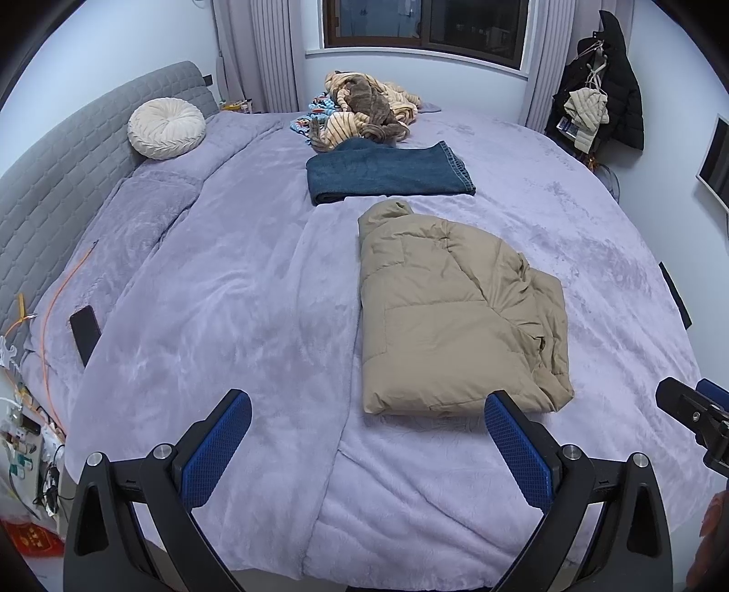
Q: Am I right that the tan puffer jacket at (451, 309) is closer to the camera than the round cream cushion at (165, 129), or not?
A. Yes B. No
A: A.
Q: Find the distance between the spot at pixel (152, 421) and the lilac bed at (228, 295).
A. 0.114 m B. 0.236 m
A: B.
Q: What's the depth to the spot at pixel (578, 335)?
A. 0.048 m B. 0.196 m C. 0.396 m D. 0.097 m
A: C.
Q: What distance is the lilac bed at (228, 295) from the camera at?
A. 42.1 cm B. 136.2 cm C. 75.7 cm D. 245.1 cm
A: A.
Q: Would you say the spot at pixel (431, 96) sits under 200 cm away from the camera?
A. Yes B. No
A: A.
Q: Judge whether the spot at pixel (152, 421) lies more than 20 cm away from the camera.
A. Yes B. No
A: A.
